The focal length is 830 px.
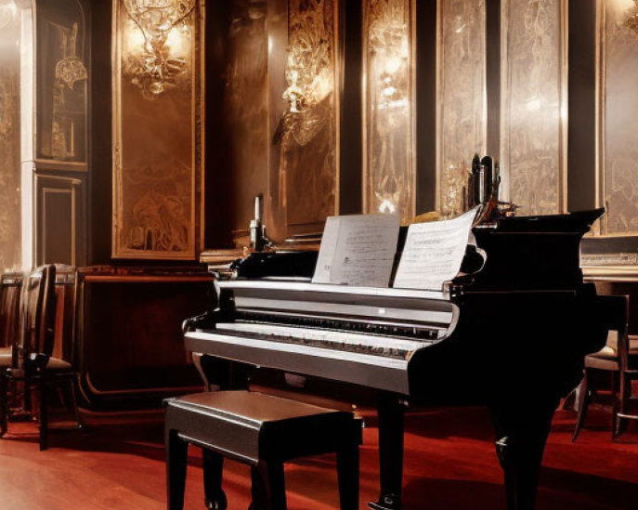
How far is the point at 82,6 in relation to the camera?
7090mm

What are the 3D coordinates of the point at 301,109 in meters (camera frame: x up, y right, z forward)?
(1.36, -0.16, 7.75)

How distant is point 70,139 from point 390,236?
4.44 meters

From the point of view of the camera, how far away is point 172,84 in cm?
742

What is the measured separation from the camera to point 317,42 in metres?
7.66

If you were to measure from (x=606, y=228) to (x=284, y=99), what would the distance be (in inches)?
133

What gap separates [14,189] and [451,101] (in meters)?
4.42

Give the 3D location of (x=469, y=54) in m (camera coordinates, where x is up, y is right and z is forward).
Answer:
(1.58, 1.19, 6.47)

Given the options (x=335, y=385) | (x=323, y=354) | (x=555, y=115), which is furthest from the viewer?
(x=335, y=385)

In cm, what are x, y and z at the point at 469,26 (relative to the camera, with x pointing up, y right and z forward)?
(181, 119, 648)

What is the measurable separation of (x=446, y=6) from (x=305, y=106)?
1.67 m

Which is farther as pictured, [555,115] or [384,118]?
[384,118]

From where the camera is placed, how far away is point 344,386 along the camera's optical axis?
687cm

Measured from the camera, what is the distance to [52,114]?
6.97 metres

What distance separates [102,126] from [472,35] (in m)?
3.19

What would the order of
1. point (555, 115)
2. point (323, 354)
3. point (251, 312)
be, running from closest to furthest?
1. point (323, 354)
2. point (251, 312)
3. point (555, 115)

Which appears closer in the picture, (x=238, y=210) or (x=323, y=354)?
(x=323, y=354)

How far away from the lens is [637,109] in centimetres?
540

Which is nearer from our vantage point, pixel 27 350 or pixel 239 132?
pixel 27 350

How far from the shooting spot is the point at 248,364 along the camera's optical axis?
12.7 feet

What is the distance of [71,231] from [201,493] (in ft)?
12.4

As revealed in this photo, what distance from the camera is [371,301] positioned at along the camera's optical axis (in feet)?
10.5

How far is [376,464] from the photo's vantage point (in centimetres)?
442
